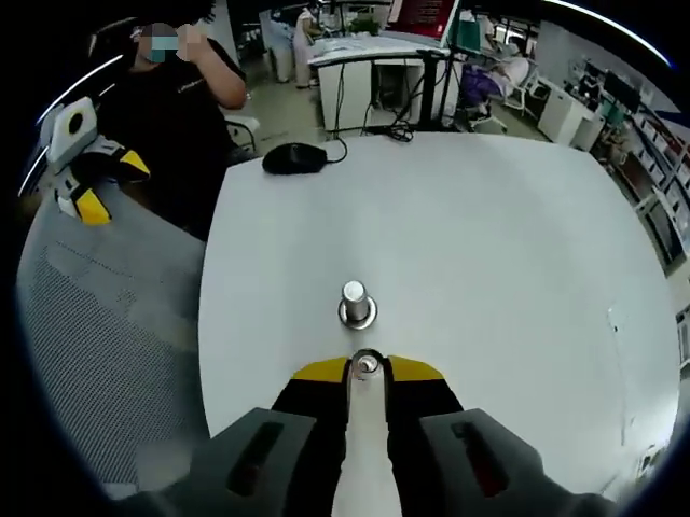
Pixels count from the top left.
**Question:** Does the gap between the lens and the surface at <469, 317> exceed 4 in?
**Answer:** yes

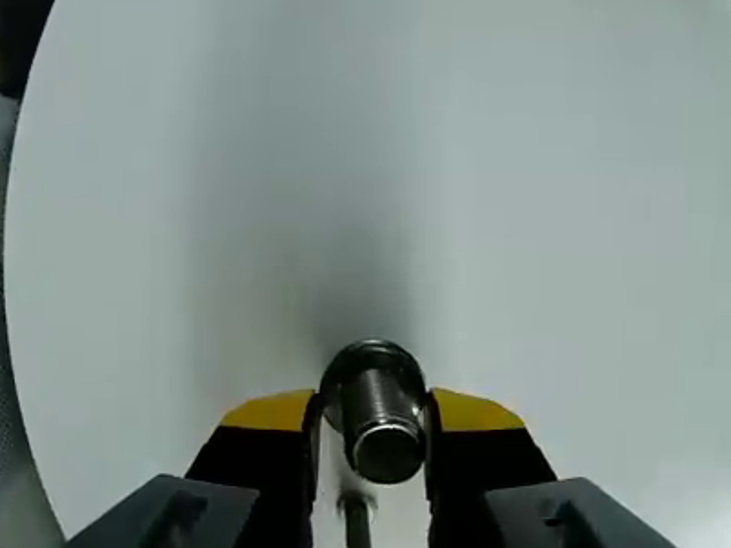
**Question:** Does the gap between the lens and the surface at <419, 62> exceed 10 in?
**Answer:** no

